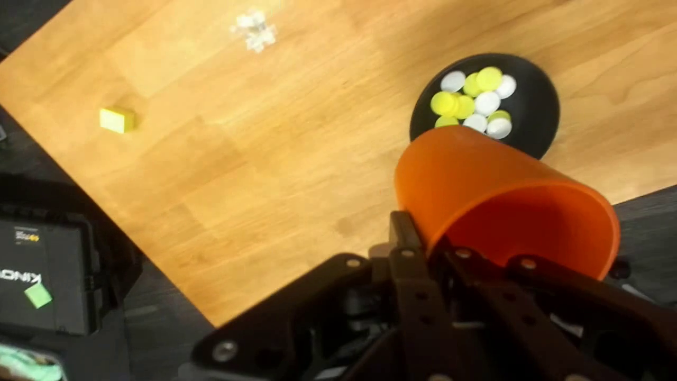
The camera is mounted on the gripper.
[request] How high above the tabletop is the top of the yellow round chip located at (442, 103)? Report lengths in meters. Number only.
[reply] 0.016
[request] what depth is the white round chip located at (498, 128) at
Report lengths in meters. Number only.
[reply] 0.512
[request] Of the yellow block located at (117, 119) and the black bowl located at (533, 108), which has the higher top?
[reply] black bowl
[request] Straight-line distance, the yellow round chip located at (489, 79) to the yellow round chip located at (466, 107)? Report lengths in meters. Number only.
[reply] 0.044
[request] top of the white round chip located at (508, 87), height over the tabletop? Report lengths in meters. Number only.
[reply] 0.015
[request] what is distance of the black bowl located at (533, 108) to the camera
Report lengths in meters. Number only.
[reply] 0.473
